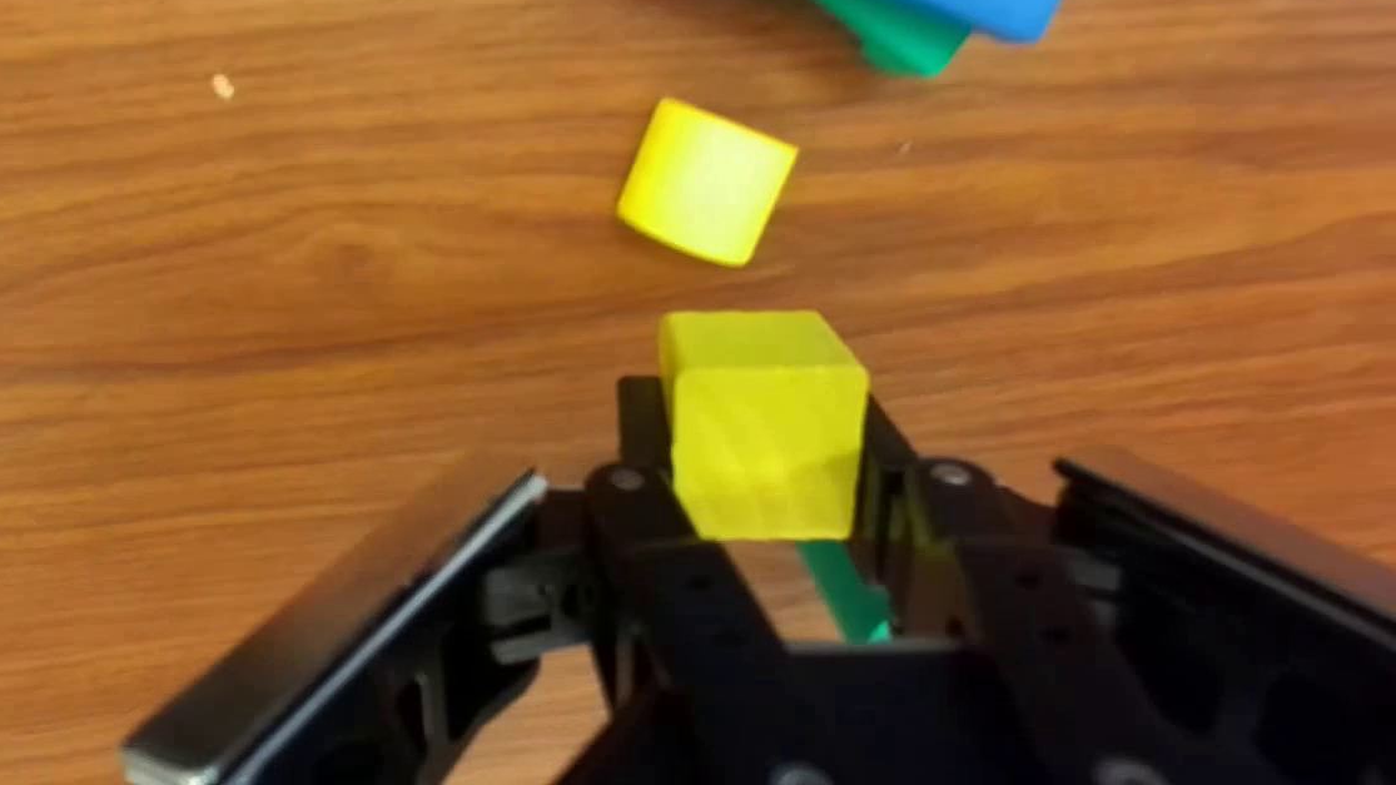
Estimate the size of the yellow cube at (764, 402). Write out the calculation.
Real size ≈ 4.1 cm
Edges: (764, 312), (764, 538)
Size in the image = 538 - 312 = 226 px
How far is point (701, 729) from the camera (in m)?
0.075
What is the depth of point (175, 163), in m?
0.218
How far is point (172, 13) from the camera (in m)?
0.207
